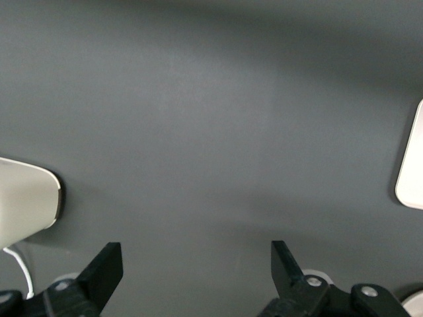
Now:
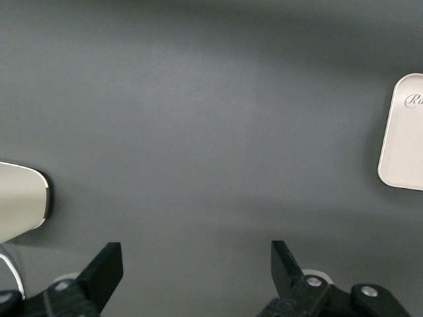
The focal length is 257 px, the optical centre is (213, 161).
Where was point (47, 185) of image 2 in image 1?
[59, 187]
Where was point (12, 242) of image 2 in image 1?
[24, 241]
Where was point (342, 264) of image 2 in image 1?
[352, 282]
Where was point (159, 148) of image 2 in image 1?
[172, 155]
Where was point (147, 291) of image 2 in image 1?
[154, 296]
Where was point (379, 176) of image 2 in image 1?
[396, 194]
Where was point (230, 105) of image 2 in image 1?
[246, 115]
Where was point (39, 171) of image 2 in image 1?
[52, 172]
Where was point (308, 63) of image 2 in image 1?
[329, 76]
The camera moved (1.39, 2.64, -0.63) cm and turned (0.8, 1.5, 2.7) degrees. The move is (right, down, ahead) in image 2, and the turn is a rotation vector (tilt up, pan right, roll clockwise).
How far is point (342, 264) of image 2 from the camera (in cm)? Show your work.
Match in image 1: (352, 282)
Lens distortion: small
Corrected for the turn = (352, 282) rotated by (-0.8, -1.5, -2.7) degrees = (350, 278)
Disparity in y = 278 − 264 = 14 px
Pixels from centre = 278 − 161 = 117 px
Depth = (focal length × move down − pixels from centre × move ahead) / disparity = (257 × 2.64 − 117 × (-0.63)) / 14 = (678.48 − (-73.71)) / 14 = 752.19 / 14 = 53.7 cm
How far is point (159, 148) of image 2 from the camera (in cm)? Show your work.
Match in image 1: (172, 155)
Lens distortion: small
Corrected for the turn = (172, 155) rotated by (-0.8, -1.5, -2.7) degrees = (165, 161)
Disparity in y = 161 − 148 = 13 px
Pixels from centre = 161 − 161 = 0 px
Depth = (focal length × move down − pixels from centre × move ahead) / disparity = (257 × 2.64 − 0 × (-0.63)) / 13 = (678.48 − 0) / 13 = 678.48 / 13 = 52.2 cm
